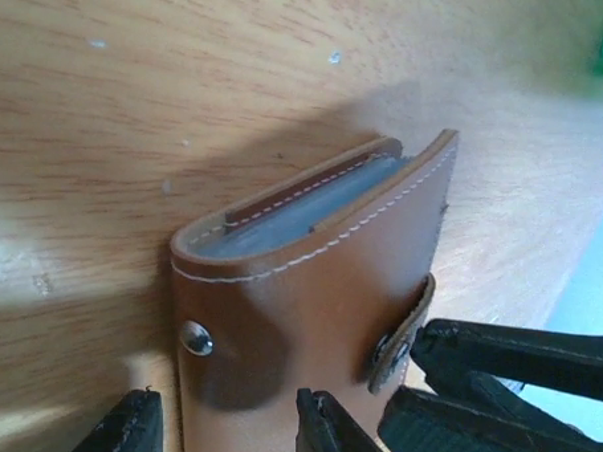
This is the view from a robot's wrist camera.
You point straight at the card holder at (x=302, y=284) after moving 0.5 inches right and 1.1 inches up.
